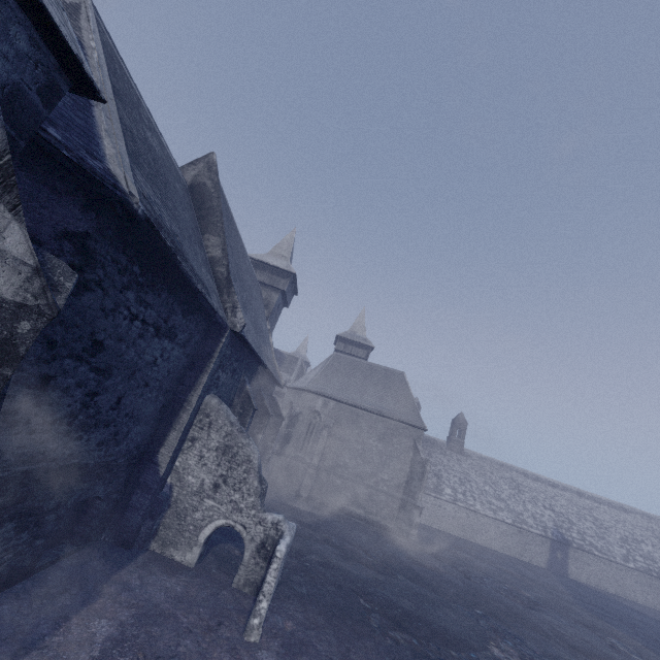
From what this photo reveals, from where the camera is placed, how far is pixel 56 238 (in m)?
5.14

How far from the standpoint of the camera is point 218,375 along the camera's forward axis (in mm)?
11680

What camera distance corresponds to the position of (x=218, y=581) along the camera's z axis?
931cm

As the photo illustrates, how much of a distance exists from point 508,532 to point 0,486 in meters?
40.7

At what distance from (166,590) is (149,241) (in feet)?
27.2

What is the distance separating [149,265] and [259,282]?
18636 mm

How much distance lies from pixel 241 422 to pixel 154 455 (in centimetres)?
457

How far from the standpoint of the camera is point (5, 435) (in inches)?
203

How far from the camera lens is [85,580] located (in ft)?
24.3

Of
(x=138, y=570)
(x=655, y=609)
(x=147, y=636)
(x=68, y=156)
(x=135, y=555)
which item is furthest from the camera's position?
(x=655, y=609)

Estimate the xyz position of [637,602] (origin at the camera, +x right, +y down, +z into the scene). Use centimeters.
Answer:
(2979, 2640, 3194)

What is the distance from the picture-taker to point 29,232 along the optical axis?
491cm

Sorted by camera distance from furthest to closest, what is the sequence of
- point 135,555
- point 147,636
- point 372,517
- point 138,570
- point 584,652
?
point 372,517 → point 584,652 → point 135,555 → point 138,570 → point 147,636

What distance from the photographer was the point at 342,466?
25.1 meters

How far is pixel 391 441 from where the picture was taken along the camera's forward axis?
25281mm

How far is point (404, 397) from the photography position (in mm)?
27766

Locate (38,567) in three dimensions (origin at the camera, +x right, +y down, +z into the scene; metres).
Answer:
(-6.23, 5.08, 7.06)

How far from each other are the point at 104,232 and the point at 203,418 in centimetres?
690

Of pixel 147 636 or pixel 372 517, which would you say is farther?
pixel 372 517

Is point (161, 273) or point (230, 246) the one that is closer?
point (161, 273)

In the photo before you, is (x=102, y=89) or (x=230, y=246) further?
(x=230, y=246)

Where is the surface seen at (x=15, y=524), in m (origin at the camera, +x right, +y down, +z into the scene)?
(-5.69, 3.52, 5.98)

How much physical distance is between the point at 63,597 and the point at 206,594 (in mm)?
3191
